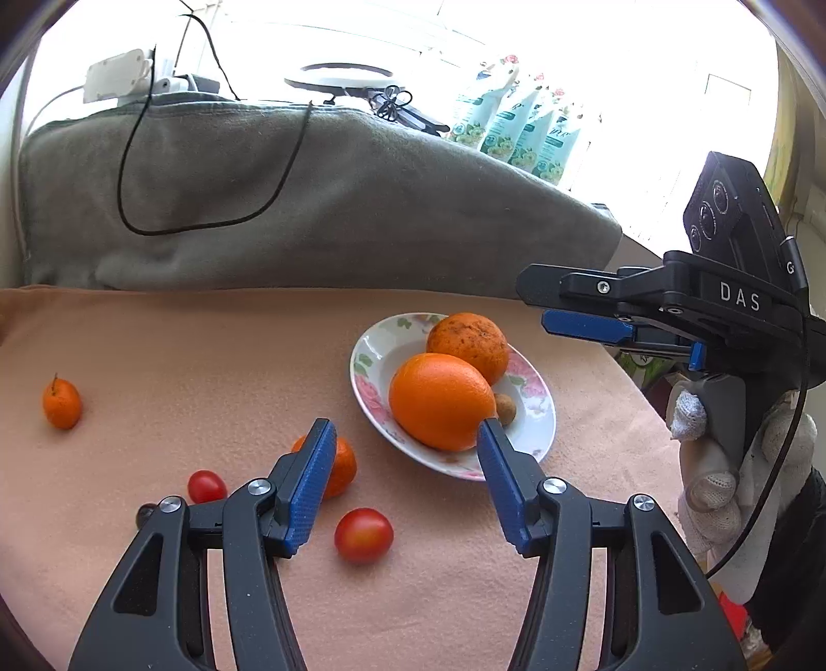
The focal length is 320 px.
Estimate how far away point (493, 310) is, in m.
0.405
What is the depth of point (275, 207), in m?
0.240
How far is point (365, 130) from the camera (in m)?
0.232
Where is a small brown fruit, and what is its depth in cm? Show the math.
Position in the image: (506, 408)
Edge pixels: (504, 394), (509, 426)
Size in the image = √((509 - 504)² + (426 - 394)²) = 32 px
True size ≈ 2.7 cm
Depth = focal length · true size / size in the image = 320 · 2.7 / 32 = 27.0 cm
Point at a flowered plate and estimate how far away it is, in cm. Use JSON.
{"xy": [537, 413], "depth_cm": 25.7}
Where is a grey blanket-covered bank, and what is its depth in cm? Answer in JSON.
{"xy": [310, 207], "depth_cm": 24.8}
